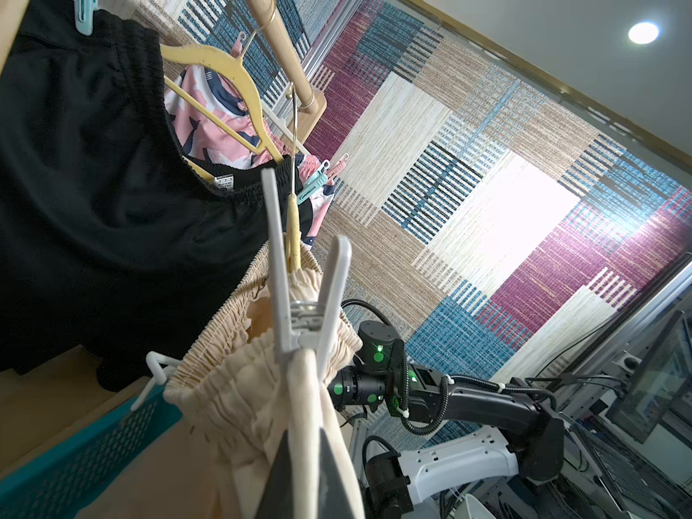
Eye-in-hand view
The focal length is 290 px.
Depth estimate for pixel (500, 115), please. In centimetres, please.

It's 76.1 cm away.

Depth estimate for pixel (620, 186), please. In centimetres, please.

It's 74.5 cm away.

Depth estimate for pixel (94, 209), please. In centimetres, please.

It's 29.7 cm away.

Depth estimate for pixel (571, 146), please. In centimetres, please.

It's 74.9 cm away.

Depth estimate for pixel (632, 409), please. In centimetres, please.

It's 70.7 cm away.

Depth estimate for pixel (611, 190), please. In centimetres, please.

It's 74.7 cm away.

